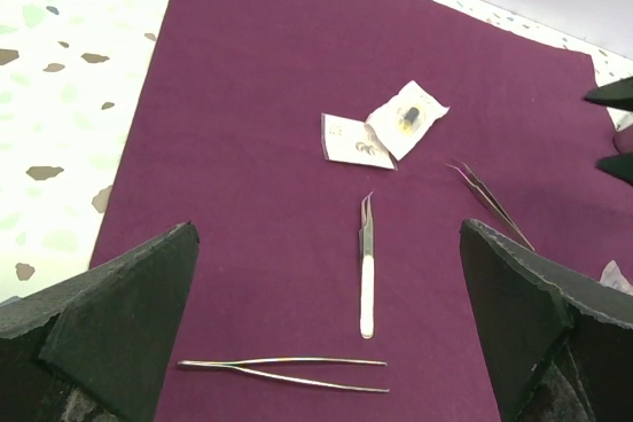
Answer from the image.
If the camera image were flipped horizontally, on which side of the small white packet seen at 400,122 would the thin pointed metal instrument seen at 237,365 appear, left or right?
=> right
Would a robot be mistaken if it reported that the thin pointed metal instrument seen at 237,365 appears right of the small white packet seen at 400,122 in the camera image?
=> yes
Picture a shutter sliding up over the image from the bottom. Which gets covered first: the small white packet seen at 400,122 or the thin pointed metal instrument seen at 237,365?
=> the thin pointed metal instrument
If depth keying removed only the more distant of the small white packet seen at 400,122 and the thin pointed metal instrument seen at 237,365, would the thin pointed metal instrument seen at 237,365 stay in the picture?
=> yes
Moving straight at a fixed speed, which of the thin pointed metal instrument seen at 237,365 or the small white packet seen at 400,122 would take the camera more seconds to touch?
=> the small white packet
